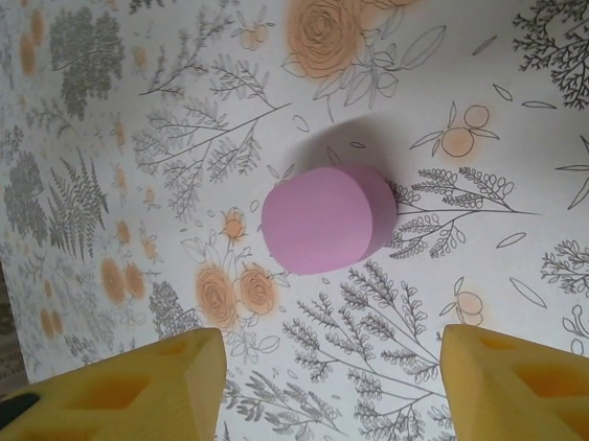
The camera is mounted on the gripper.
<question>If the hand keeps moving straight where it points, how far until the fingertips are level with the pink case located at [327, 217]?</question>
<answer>Approx. 6.7 cm</answer>
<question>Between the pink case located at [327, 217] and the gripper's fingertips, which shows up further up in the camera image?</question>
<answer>The pink case located at [327, 217]</answer>
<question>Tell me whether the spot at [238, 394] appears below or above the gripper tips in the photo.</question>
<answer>Below</answer>
